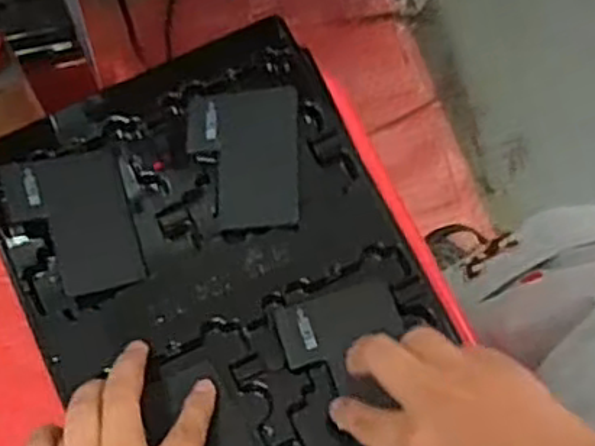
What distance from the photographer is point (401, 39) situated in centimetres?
117.1

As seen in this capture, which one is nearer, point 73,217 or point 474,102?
point 73,217

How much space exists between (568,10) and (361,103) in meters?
0.322

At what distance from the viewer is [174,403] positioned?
465 mm

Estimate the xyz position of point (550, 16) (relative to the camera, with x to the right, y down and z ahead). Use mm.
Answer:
(331, -268, 1197)

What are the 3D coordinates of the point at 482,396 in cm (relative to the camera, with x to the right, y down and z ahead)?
(8.0, 7.5, 37.3)

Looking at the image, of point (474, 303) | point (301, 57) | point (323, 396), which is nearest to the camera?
point (323, 396)

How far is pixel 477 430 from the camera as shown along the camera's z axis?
1.209ft

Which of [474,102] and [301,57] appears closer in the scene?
[301,57]

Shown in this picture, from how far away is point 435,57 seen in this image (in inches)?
45.73

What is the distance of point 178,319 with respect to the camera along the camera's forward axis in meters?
0.488

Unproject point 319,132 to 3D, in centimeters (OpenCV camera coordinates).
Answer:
(1.3, -5.4, 53.3)

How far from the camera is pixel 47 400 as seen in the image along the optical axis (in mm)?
507

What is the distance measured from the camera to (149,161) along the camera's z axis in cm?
52.8

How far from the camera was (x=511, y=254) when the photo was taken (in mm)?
683

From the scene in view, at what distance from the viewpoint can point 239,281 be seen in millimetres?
496

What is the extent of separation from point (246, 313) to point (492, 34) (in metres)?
0.807

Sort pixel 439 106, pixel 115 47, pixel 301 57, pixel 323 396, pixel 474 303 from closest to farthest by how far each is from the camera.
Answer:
pixel 323 396, pixel 301 57, pixel 474 303, pixel 115 47, pixel 439 106

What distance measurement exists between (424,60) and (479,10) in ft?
0.365

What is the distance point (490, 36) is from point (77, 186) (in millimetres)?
798

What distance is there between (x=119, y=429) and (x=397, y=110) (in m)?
0.768

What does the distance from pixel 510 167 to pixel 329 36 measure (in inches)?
11.10

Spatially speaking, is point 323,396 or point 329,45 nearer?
point 323,396
